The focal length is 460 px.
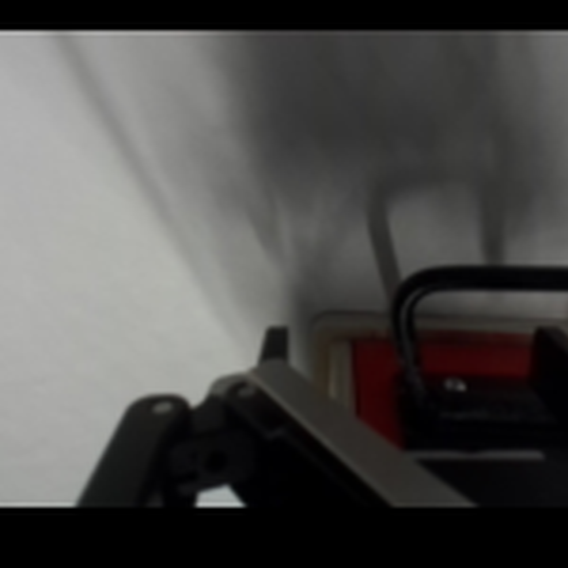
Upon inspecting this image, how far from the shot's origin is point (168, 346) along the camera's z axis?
9.32 inches

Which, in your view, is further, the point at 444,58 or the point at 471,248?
the point at 471,248

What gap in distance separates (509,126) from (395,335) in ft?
0.285

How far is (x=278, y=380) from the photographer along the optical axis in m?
0.106

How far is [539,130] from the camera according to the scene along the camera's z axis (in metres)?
0.159

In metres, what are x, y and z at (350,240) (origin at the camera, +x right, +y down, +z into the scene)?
(0.028, -0.019, 0.192)

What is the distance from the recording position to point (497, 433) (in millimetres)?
165

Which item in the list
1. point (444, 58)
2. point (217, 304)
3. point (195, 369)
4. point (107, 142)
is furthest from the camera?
point (195, 369)

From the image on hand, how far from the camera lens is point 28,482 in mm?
316

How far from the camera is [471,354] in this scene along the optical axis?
0.200 metres

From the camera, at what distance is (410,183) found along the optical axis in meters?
0.175

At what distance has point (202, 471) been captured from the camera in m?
0.105

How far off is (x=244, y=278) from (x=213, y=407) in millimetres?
104

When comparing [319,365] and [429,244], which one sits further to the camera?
[319,365]

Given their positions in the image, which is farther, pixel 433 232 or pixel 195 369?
pixel 195 369

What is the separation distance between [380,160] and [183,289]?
10.6 centimetres

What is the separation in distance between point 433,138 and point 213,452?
0.429 feet

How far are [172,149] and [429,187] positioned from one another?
10.1 cm

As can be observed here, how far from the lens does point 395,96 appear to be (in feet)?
0.519

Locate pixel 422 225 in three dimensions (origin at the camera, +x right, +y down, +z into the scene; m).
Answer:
(0.057, -0.024, 0.185)

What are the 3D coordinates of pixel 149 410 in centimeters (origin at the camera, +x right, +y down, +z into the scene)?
(-2.8, 2.7, 10.1)

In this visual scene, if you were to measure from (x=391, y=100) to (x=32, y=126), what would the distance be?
134 mm

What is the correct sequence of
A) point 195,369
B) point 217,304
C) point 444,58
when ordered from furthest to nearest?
1. point 195,369
2. point 217,304
3. point 444,58
